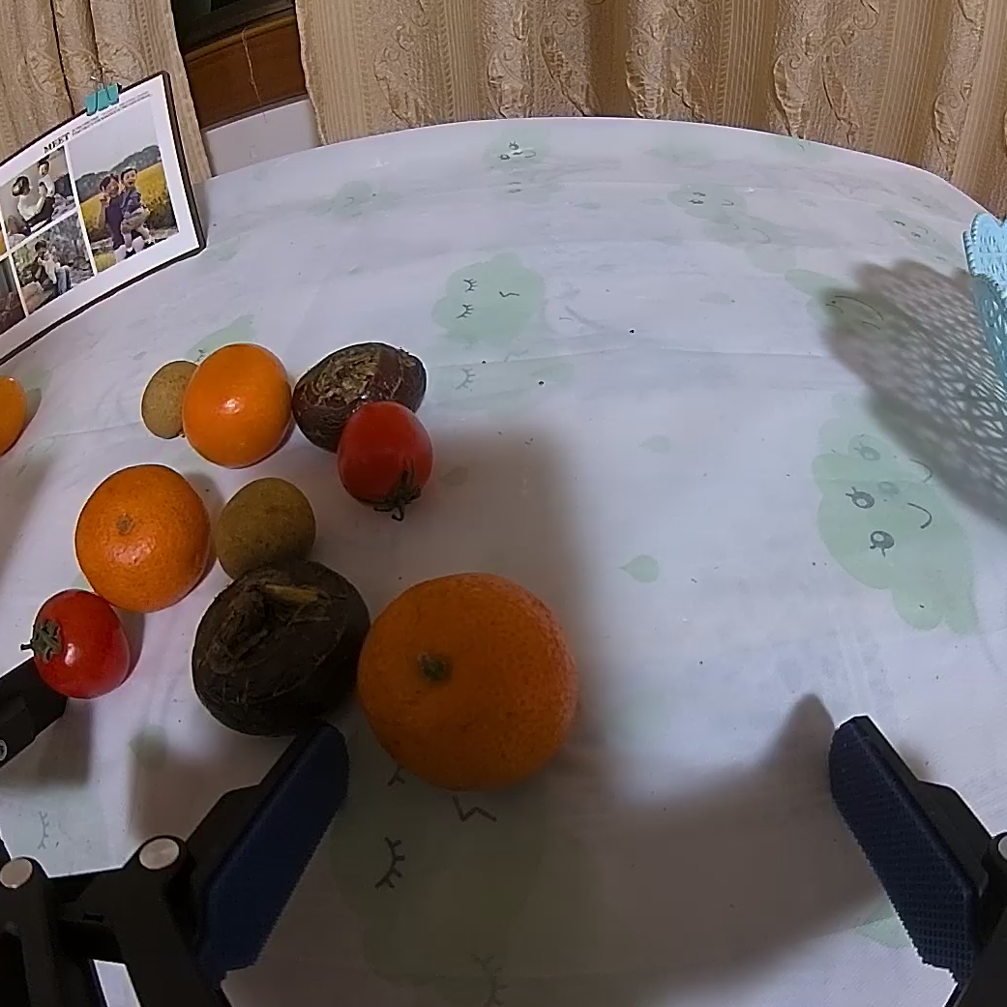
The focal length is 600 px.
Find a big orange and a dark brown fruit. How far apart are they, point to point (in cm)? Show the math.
Big orange: at (466, 680), depth ≈ 9.1 cm
Dark brown fruit: at (280, 644), depth ≈ 10.5 cm
Offset in the image plane ≈ 4.1 cm
Depth offset = 10.5 - 9.1 = 1.4 cm
Straight-line distance = sqrt(offset in the image plane^2 + depth offset^2) = sqrt(4.1^2 + 1.4^2) = 4.3 cm
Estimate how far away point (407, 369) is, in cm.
16.5
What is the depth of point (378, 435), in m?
0.139
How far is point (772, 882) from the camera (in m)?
0.097
